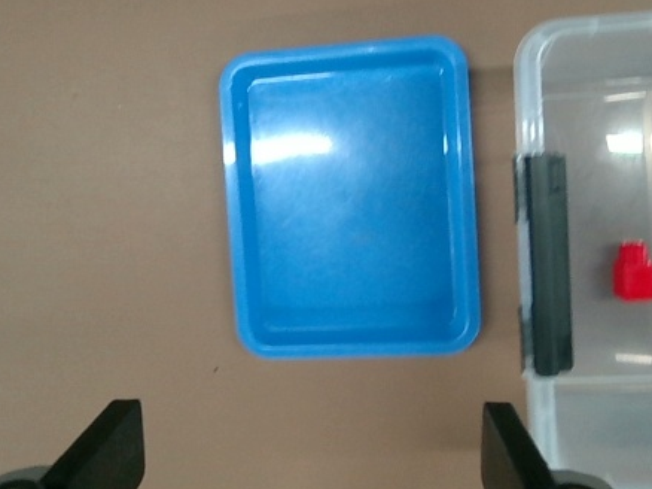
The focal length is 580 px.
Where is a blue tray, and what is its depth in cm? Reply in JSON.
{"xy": [349, 145], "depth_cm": 63.6}
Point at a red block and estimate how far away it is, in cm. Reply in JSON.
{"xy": [636, 282], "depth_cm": 57.6}
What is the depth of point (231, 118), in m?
0.625
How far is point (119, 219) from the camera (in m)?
0.674
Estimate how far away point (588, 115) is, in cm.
60.5
